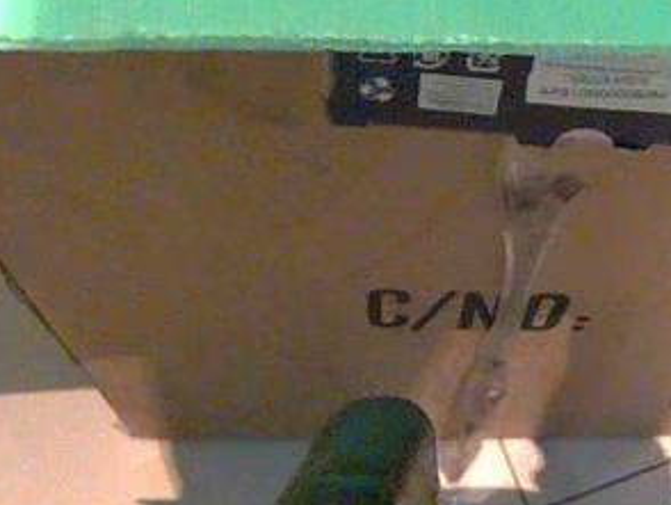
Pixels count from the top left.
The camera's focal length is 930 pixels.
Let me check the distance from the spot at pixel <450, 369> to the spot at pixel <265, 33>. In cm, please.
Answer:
roughly 37.3 cm
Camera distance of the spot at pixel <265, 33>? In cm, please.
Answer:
roughly 18.9 cm
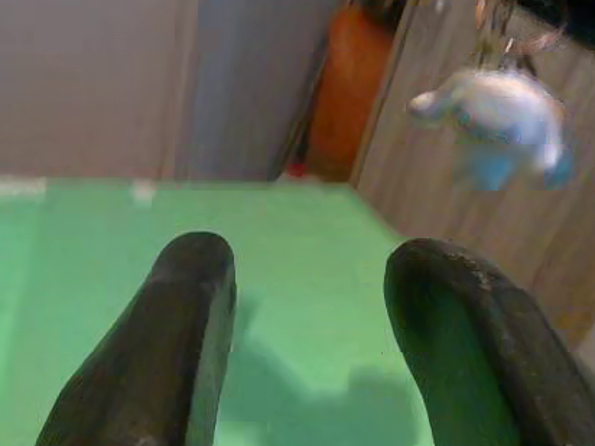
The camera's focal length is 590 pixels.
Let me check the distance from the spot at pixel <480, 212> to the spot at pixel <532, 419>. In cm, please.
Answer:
roughly 85.1 cm
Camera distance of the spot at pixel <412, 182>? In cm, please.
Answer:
roughly 94.8 cm
